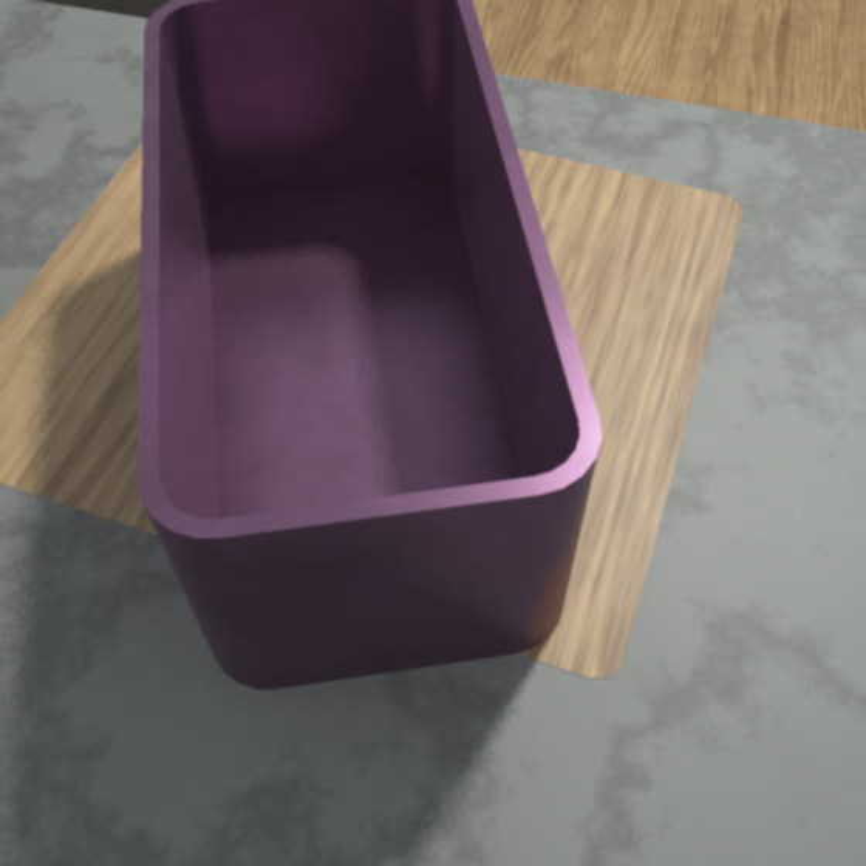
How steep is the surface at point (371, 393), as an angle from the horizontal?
0 degrees
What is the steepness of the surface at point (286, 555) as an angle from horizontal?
90 degrees
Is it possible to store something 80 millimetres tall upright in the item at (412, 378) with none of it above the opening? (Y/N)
Y
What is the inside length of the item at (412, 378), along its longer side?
352 millimetres
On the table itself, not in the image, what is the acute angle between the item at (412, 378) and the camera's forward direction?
8 degrees
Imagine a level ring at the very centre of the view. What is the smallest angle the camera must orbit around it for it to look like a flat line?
55 degrees
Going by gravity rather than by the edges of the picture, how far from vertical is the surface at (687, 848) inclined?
90 degrees
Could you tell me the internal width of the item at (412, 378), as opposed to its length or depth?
172 millimetres
